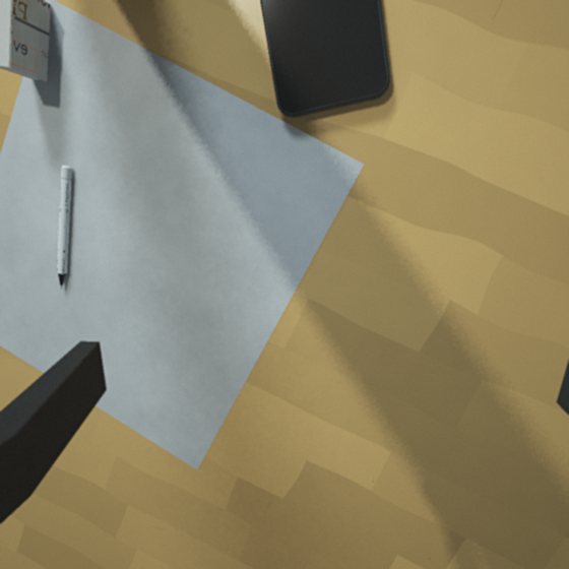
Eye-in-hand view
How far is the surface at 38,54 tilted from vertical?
0°
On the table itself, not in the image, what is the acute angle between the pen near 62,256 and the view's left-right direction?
80°
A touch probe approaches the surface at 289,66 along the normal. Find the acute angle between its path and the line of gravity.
0°
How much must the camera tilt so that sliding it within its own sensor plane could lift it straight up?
73°
